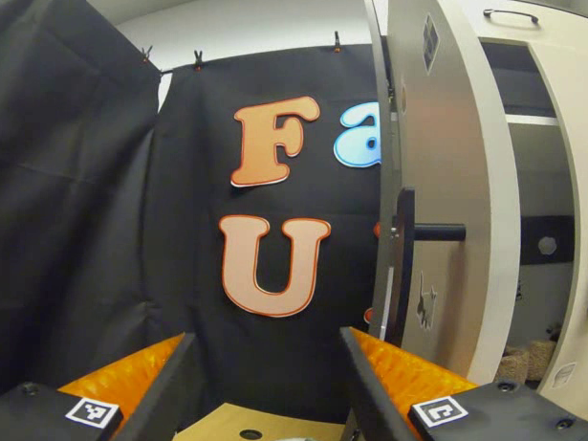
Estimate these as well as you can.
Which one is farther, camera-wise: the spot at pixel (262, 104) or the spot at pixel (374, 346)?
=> It's the spot at pixel (262, 104).
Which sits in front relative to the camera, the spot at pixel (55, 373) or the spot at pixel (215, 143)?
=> The spot at pixel (55, 373) is the nearer one.
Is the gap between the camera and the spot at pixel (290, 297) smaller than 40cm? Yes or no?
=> no
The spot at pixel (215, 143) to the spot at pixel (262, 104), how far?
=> It's about 22.4cm.
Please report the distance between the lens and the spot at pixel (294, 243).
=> It's about 87.3cm away.
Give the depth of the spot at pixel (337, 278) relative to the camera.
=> About 84.2cm.
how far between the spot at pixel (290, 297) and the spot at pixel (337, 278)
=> It comes to 14.9cm.
